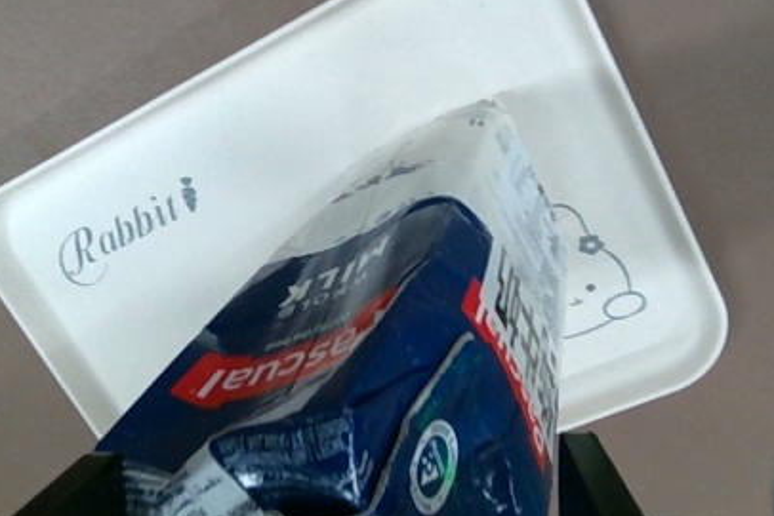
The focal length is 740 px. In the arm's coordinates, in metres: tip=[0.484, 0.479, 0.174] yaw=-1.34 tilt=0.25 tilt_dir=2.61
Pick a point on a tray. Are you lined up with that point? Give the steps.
Tray: at (349, 99)
Going straight down, the gripper lands at: (341, 446)
Error right in the picture ≈ -0.032 m
Error up in the picture ≈ 0.046 m
Picture right, in the arm's axes = (cos(yaw), sin(yaw)) = (cos(-1.34), sin(-1.34)) = (0.229, -0.973)
Picture up, in the arm's axes = (-sin(yaw), cos(yaw)) = (0.973, 0.229)
Move = error right × picture right + error up × picture up = -0.032 × (0.229, -0.973) + 0.046 × (0.973, 0.229) = (0.037, 0.042) m
Target = tip + move = (0.484, 0.479) + (0.037, 0.042) = (0.521, 0.521) m
Length of the move = √(0.037² + 0.042²) = 0.056 m
Lined up (within 0.02 m)? 0.056 ≥ 0.02, so no
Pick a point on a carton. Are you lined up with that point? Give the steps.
Carton: at (386, 425)
Going straight down, the gripper lands at: (341, 446)
Error right in the picture ≈ 0.015 m
Error up in the picture ≈ 0.025 m
Picture right, in the arm's axes = (cos(yaw), sin(yaw)) = (cos(-1.34), sin(-1.34)) = (0.229, -0.973)
Picture up, in the arm's axes = (-sin(yaw), cos(yaw)) = (0.973, 0.229)
Move = error right × picture right + error up × picture up = 0.015 × (0.229, -0.973) + 0.025 × (0.973, 0.229) = (0.028, -0.009) m
Target = tip + move = (0.484, 0.479) + (0.028, -0.009) = (0.512, 0.470) m
Length of the move = √(0.028² + (-0.009)²) = 0.029 m
Lined up (within 0.02 m)? 0.029 ≥ 0.02, so no
